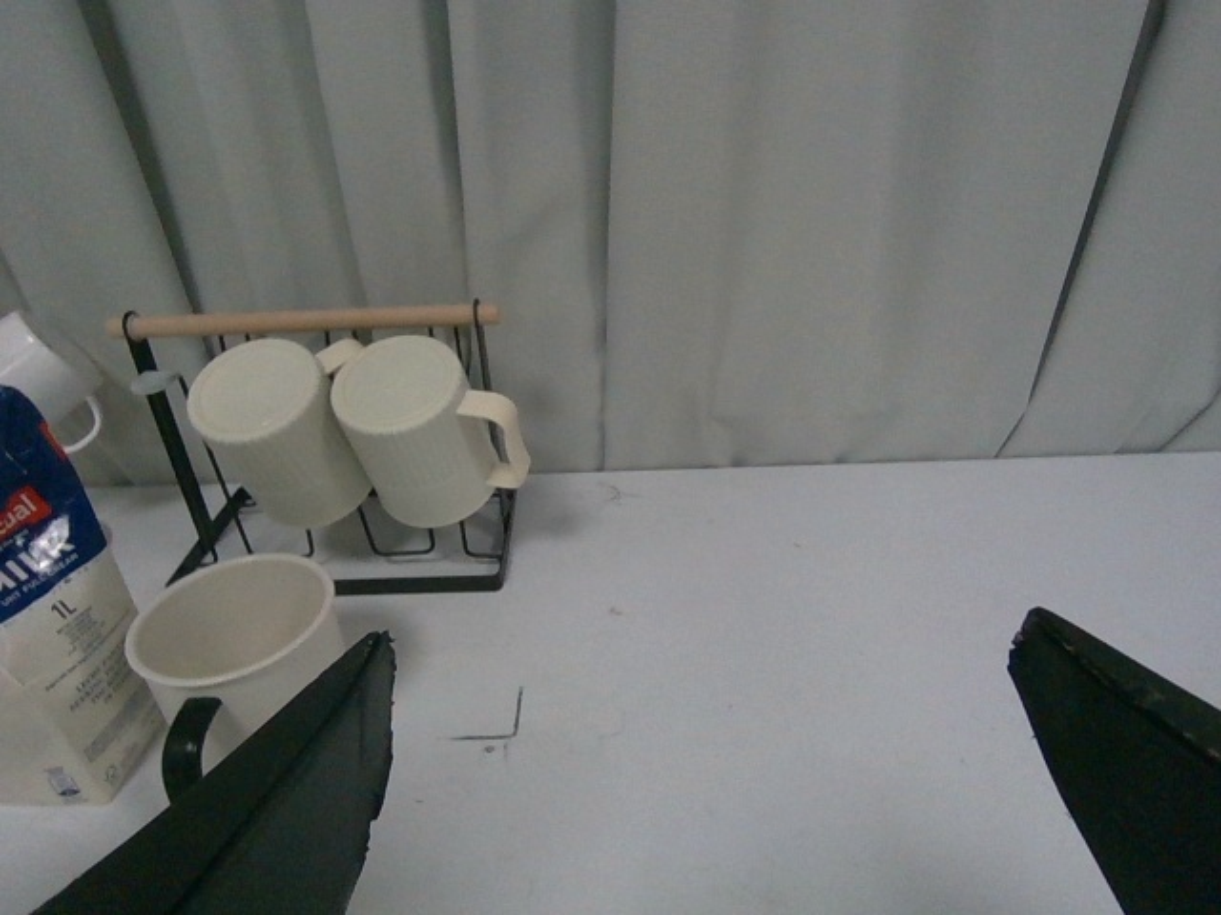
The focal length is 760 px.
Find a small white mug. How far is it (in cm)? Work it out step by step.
Pixel: (260, 399)
Edges: (230, 350), (347, 513)
Apparent size = sqrt((347 - 230)**2 + (513 - 350)**2) = 201 px
Physical size ~ 11.7 cm
Depth = focal length * physical size / apparent size = 760 * 11.7 / 201 = 44.2 cm
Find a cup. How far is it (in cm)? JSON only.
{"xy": [243, 633], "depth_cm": 41.5}
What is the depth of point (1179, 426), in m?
0.617
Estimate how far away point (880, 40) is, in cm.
43.8
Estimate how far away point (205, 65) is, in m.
0.436
